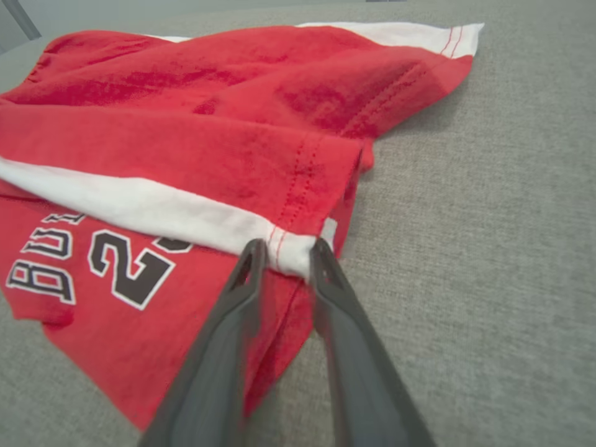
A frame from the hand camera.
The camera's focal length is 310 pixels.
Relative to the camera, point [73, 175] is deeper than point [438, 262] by one inch.
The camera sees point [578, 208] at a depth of four inches.
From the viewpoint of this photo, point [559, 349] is three inches away.
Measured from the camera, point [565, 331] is three inches away.
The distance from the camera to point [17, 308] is four inches.
